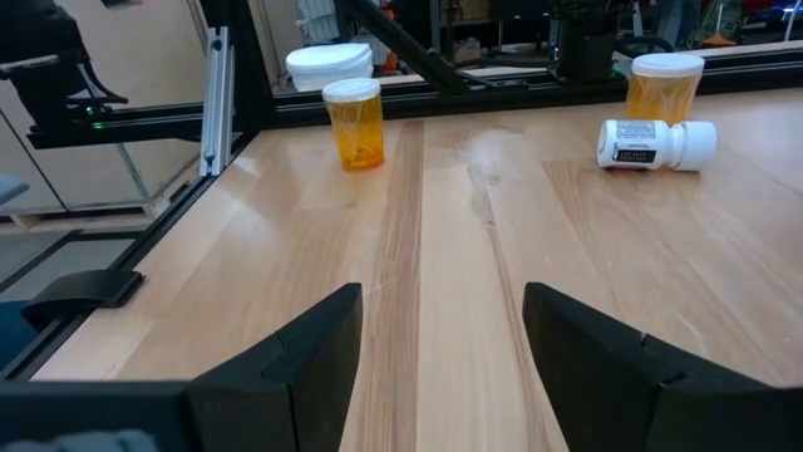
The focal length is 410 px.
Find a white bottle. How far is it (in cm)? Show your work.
Location: (643, 145)
Edges: (656, 168), (658, 120)
Apparent span = sqrt((658 - 656)**2 + (168 - 120)**2) = 48 px
Actual span ~ 3.2 cm
Distance = focal length * actual span / apparent span = 410 * 3.2 / 48 = 27.3 cm
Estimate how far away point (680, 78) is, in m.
0.283
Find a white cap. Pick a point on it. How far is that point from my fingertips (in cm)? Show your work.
Where the fingertips would meet: pixel (443, 297), depth ~ 10.9 cm
White cap: pixel (355, 89), depth ~ 31.4 cm
Forward = object depth - fingertip depth = 31.4 - 10.9 = 20.5 cm
Right of the fingertips ~ -4.8 cm
Down from the fingertips ~ -12.5 cm
Distance = sqrt(forward**2 + right**2 + down**2) = sqrt(20.5**2 + (-4.8)**2 + (-12.5)**2) = 24.5 cm
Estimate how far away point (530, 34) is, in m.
3.737
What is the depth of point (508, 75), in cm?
46.5
